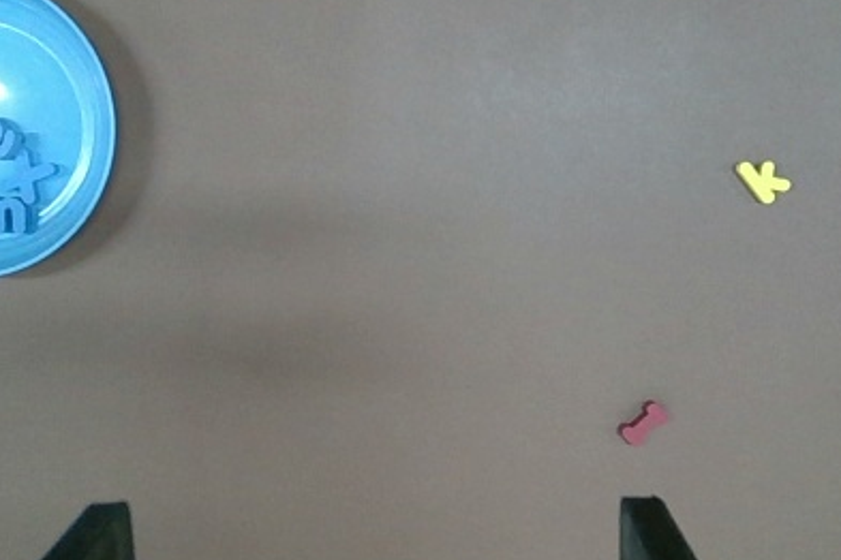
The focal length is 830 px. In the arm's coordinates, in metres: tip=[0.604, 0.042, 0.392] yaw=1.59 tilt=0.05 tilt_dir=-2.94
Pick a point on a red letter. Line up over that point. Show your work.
Red letter: at (643, 424)
Spot straight below the gripper: (417, 262)
Offset right in the picture ~ 0.153 m
Offset up in the picture ~ -0.114 m
Picture right, in the arm's axes = (cos(yaw), sin(yaw)) = (cos(1.59), sin(1.59)) = (-0.019, 1.000)
Picture up, in the arm's axes = (-sin(yaw), cos(yaw)) = (-1.000, -0.019)
Move = offset right * picture right + offset up * picture up = 0.153 * (-0.019, 1.000) + (-0.114) * (-1.000, -0.019) = (0.111, 0.155) m
Goal = tip + move = (0.604, 0.042) + (0.111, 0.155) = (0.715, 0.197) m
Distance to move = sqrt(0.111**2 + 0.155**2) = 0.191 m
Lined up before moving (within 0.02 m)? 0.191 >= 0.02, so no
